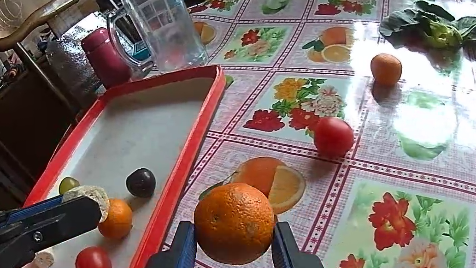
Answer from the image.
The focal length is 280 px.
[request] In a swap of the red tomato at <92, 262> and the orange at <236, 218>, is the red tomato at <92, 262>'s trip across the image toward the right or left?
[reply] right
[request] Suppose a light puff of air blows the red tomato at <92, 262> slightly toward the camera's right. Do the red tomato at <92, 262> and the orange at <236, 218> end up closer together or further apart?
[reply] closer together
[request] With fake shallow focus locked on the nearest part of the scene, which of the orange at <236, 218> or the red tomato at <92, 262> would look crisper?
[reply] the orange
